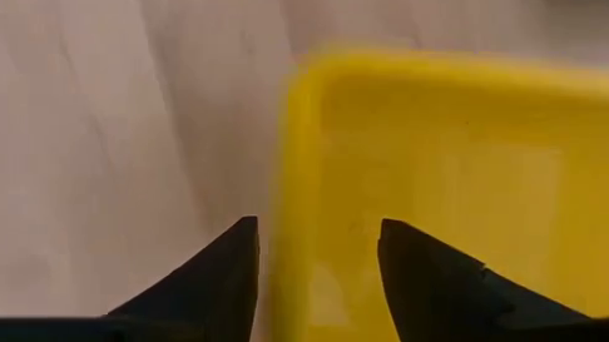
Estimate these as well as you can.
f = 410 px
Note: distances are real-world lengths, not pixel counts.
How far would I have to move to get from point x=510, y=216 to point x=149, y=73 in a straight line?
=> In the real scene, point x=510, y=216 and point x=149, y=73 are separated by 14.3 centimetres, point to point.
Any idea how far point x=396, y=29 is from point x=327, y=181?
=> Straight-line distance, point x=396, y=29 to point x=327, y=181: 6.1 centimetres.
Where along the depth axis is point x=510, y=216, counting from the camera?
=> The distance from the camera to point x=510, y=216 is 15.8 centimetres.
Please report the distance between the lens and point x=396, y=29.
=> Looking through the camera, point x=396, y=29 is about 14.8 centimetres away.
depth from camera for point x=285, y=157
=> Relative to the camera, point x=285, y=157 sits at a depth of 14.4 centimetres.
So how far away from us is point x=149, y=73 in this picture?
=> From the lens, point x=149, y=73 is about 13.6 centimetres away.
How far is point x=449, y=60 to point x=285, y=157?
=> The straight-line distance between point x=449, y=60 and point x=285, y=157 is 7.1 centimetres.
